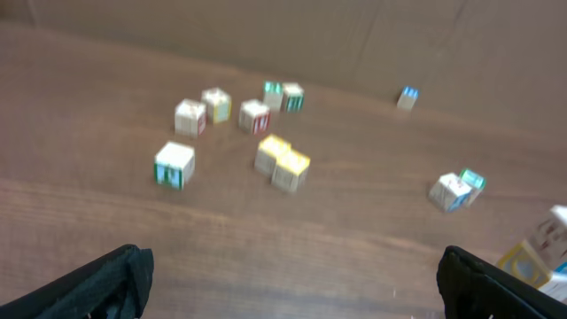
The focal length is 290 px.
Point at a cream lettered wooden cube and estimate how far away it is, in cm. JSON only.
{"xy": [190, 110], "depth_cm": 35.9}
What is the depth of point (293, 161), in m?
0.319
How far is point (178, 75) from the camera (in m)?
0.498
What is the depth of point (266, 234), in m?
0.271
